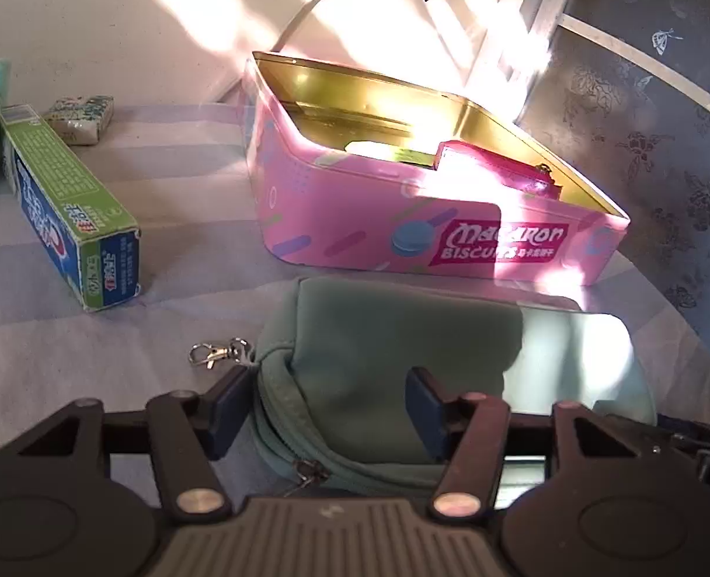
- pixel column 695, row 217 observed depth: 470 mm
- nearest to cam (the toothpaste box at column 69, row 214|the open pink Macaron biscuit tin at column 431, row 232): the toothpaste box
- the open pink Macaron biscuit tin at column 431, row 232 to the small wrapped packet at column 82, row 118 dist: 278 mm
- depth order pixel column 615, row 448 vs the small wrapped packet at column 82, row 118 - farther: the small wrapped packet at column 82, row 118
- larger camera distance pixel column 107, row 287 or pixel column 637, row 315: pixel column 637, row 315
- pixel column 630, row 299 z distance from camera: 375 mm
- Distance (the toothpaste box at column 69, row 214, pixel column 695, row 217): 683 mm
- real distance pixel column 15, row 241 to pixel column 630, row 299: 501 mm
